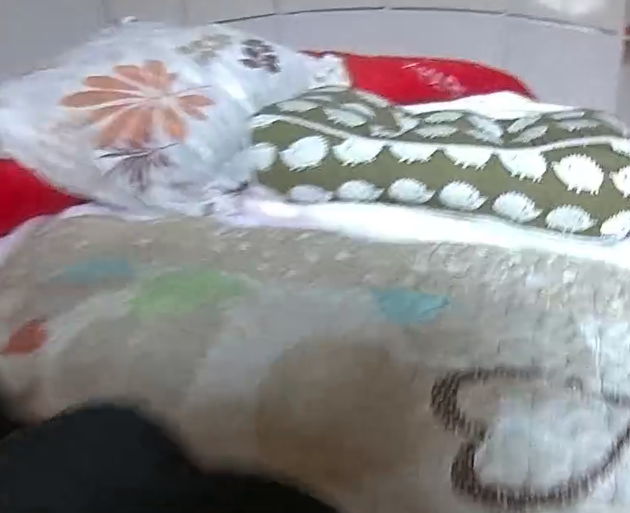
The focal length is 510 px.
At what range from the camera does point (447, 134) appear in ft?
1.579

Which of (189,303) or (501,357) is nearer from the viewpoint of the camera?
(501,357)

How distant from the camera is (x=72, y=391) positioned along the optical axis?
30.8 centimetres

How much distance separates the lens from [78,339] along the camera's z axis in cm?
35.5

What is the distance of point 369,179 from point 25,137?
419 millimetres

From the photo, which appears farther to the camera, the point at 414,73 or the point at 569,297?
the point at 414,73

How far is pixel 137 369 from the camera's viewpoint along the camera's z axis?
316mm

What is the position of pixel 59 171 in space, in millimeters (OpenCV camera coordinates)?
(-305, -122, 561)

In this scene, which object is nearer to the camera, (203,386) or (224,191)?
(203,386)

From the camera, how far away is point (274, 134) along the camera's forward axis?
0.512m

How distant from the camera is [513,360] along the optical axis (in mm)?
287

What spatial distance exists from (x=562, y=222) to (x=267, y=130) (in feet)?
0.982

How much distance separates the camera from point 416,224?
46.4 cm

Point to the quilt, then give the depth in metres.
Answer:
(352, 333), 0.326 metres

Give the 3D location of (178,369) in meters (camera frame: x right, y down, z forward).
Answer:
(-0.088, 0.069, 0.312)

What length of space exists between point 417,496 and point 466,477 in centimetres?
2.7

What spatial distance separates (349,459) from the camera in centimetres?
23.4

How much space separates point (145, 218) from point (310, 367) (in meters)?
0.333
